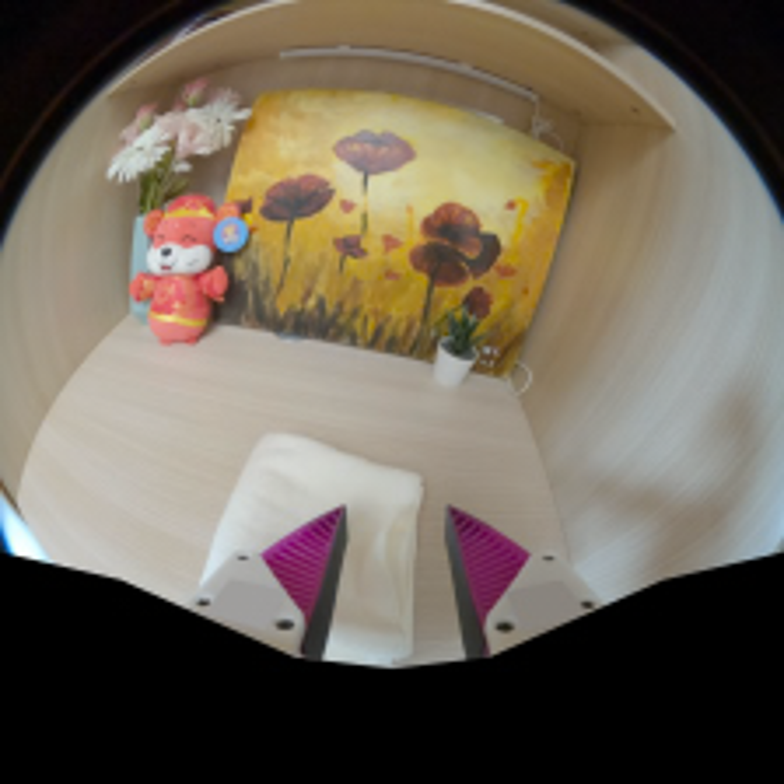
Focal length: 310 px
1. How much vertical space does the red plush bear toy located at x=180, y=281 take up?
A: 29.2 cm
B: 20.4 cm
B
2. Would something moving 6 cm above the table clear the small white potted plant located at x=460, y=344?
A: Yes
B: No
B
